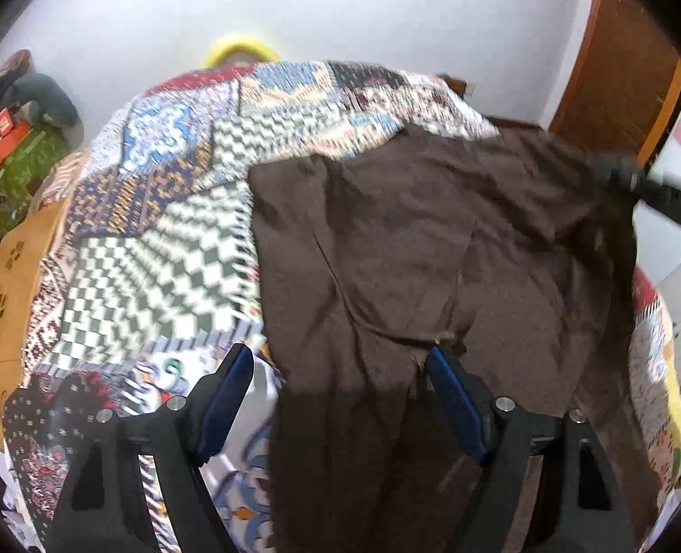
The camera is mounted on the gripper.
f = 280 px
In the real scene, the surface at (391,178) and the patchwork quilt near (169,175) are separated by 12.4 inches, point to point.
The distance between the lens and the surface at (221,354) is 5.6 inches.
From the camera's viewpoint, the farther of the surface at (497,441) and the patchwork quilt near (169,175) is the patchwork quilt near (169,175).
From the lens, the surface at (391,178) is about 8.0 inches away.
